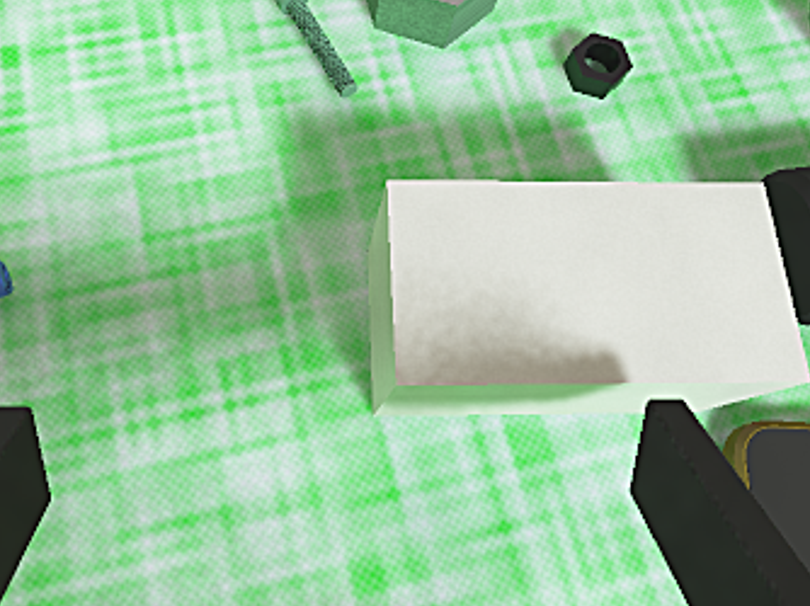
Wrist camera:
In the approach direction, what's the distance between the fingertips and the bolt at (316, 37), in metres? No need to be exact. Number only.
0.11
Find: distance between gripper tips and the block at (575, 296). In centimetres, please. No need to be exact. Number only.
6
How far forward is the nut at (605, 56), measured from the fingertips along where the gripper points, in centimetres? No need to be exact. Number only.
12
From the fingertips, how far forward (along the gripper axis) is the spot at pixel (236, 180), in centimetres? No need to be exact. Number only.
9
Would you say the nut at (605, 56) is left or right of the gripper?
right
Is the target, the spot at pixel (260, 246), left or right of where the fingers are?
left
